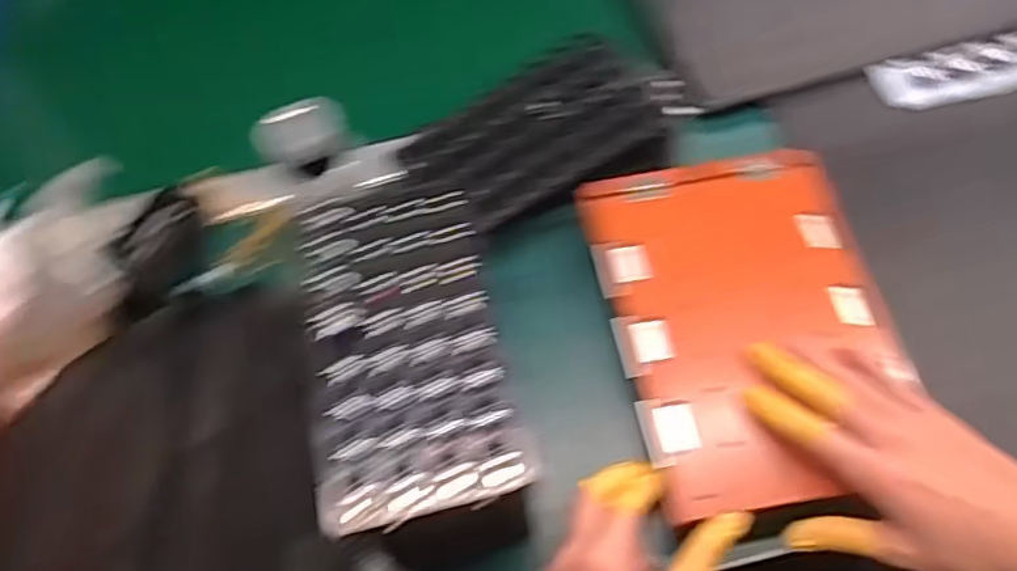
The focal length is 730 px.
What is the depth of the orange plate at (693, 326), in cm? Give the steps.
Opposite edges: (707, 162), (805, 502)
Actual size ~ 23.8 cm
Apparent size = sqrt((805 - 707)**2 + (502 - 162)**2) = 354 px
Distance = focal length * actual size / apparent size = 730 * 23.8 / 354 = 49.1 cm
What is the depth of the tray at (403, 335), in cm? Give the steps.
Opposite edges: (358, 192), (435, 514)
Actual size ~ 18.3 cm
Apparent size = sqrt((435 - 358)**2 + (514 - 192)**2) = 331 px
Distance = focal length * actual size / apparent size = 730 * 18.3 / 331 = 40.4 cm
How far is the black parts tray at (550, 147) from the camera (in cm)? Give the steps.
Opposite edges: (411, 179), (634, 63)
Actual size ~ 19.5 cm
Apparent size = sqrt((634 - 411)**2 + (179 - 63)**2) = 251 px
Distance = focal length * actual size / apparent size = 730 * 19.5 / 251 = 56.7 cm
